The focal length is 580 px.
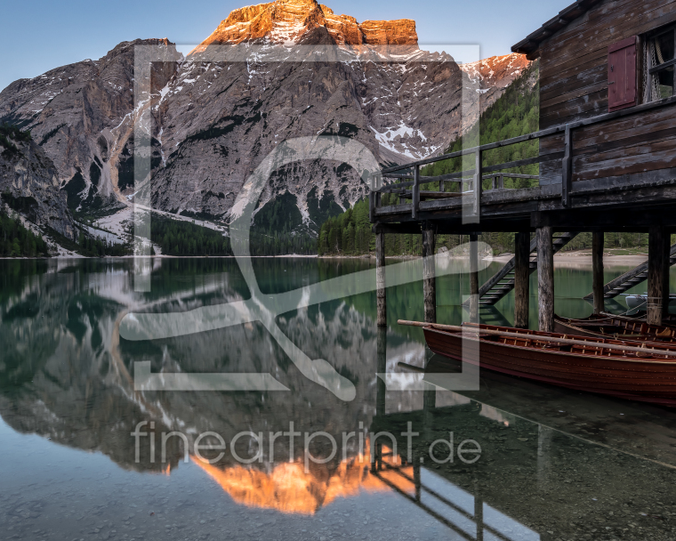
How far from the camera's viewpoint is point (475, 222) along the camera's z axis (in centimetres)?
2080

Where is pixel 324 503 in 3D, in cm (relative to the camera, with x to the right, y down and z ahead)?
(-21, 326, 814)

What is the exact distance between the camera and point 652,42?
14.8 meters

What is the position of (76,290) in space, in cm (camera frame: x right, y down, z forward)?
(-2582, 196, 5519)

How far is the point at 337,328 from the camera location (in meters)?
28.0

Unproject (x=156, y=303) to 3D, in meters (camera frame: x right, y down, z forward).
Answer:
(-14.25, 2.59, 44.16)

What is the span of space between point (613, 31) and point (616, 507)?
12.4 metres

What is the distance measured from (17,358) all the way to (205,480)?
1531 centimetres

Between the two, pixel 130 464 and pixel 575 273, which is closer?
pixel 130 464

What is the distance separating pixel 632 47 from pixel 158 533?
590 inches

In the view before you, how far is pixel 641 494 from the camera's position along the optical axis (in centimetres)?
841

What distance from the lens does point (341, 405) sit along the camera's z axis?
14.1 meters

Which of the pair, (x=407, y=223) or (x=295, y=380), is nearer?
(x=295, y=380)

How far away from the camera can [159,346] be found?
23.8m

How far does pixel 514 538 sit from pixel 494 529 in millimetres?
301

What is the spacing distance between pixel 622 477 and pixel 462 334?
8.05 meters

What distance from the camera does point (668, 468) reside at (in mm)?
9460

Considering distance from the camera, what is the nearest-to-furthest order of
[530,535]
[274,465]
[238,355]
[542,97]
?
[530,535] < [274,465] < [542,97] < [238,355]

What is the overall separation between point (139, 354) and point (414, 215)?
1179 centimetres

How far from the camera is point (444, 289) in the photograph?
50.0 meters

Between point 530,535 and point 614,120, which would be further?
point 614,120

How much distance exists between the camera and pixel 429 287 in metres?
22.9

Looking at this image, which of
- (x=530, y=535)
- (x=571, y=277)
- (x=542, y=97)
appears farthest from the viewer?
(x=571, y=277)
